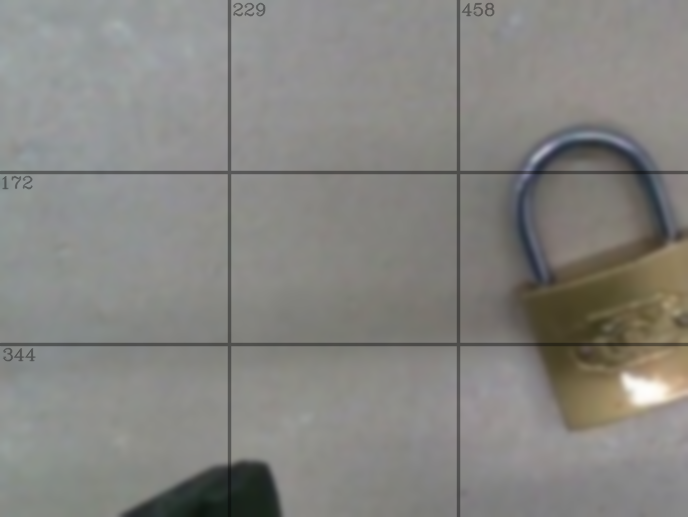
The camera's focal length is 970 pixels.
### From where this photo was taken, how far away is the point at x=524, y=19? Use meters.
0.181 meters

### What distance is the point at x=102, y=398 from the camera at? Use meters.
0.207 meters

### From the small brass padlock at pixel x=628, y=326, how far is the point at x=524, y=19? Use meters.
0.061 meters

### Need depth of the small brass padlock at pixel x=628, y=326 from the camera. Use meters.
0.180 meters

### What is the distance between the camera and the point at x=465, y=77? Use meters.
0.184 meters

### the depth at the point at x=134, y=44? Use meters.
0.189 meters

